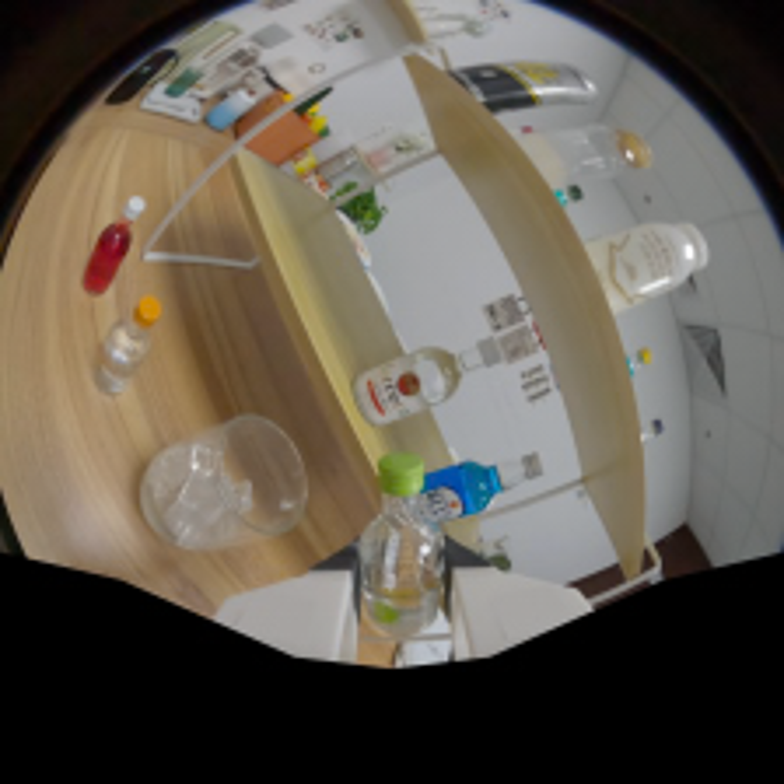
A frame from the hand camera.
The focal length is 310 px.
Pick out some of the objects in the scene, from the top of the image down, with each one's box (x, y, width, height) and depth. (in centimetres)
wooden shelf: [406, 56, 238, 522]; 17.0 cm
wooden shelf: [234, 154, 246, 392]; 21.8 cm
green potted plant: [329, 182, 59, 52]; 120.7 cm
white bottle: [354, 340, 150, 87]; 18.7 cm
blue bottle: [420, 455, 122, 73]; 19.8 cm

